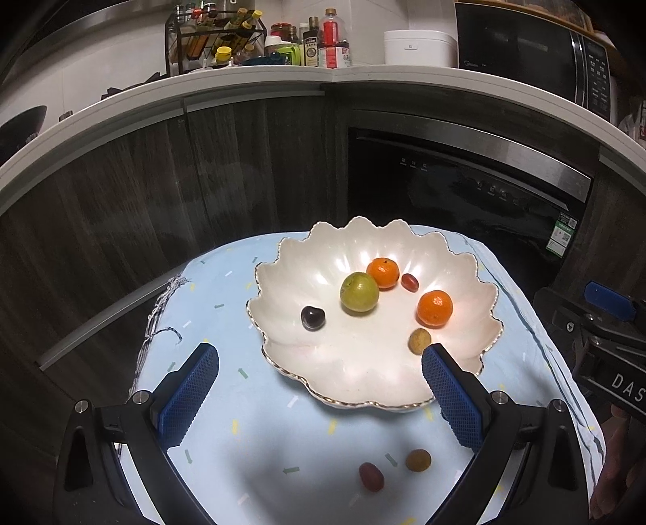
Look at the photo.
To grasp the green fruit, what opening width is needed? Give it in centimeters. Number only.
4.6
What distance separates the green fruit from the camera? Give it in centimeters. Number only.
28.3
